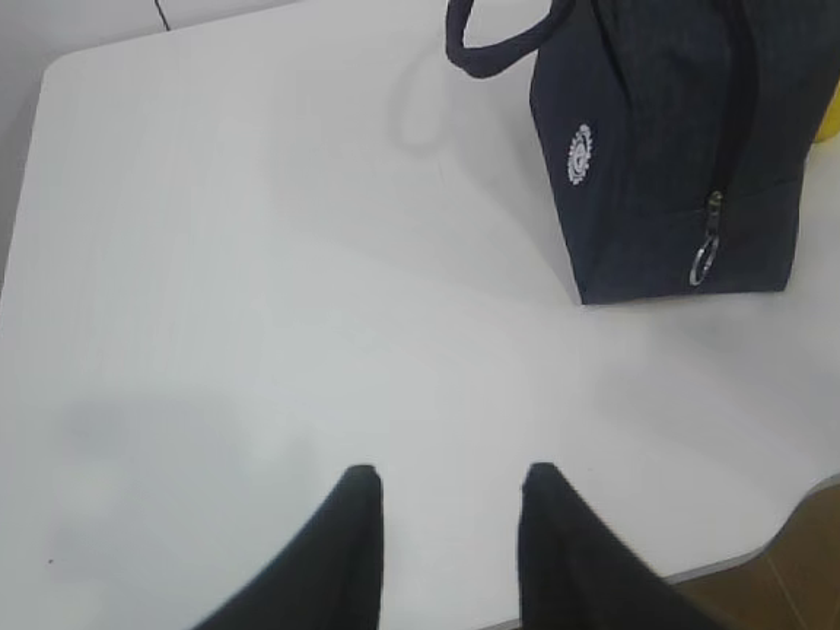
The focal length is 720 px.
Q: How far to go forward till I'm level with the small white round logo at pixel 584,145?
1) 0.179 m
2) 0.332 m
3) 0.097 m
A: 2
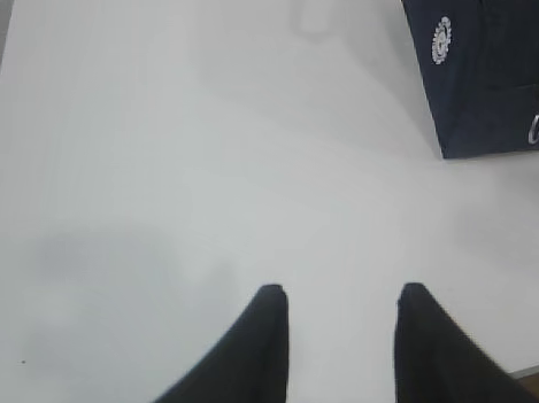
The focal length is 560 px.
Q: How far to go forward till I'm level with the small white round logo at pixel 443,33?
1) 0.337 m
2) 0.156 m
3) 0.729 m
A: 1
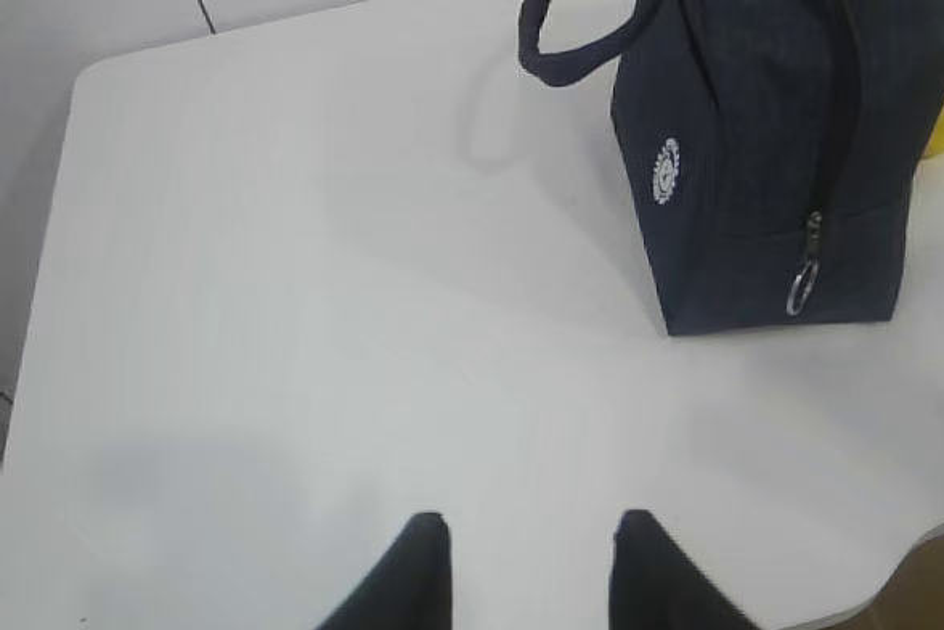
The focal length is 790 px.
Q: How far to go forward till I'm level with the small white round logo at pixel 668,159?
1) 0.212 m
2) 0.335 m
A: 2
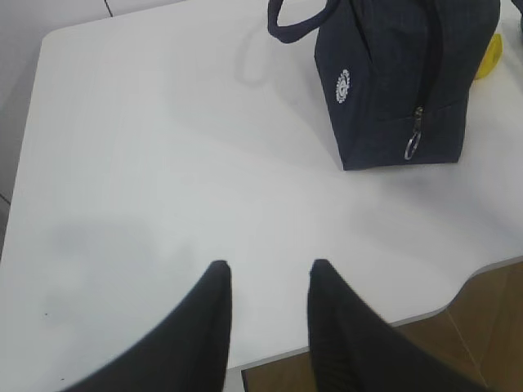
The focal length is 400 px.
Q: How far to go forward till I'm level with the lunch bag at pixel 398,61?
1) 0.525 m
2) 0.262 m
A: 2
